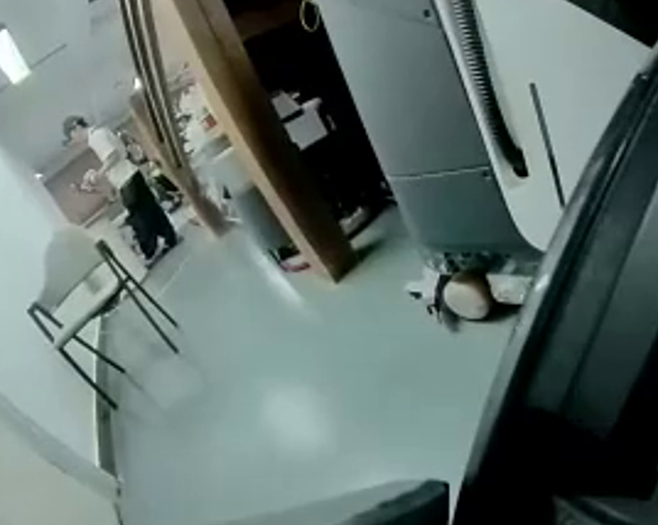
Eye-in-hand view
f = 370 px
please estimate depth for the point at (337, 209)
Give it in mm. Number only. 1793
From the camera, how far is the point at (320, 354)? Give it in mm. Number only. 1264
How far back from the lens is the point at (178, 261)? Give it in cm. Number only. 342.2
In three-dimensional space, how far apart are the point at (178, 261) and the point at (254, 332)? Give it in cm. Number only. 204.5
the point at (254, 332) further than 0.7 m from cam yes
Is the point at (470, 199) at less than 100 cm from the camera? yes
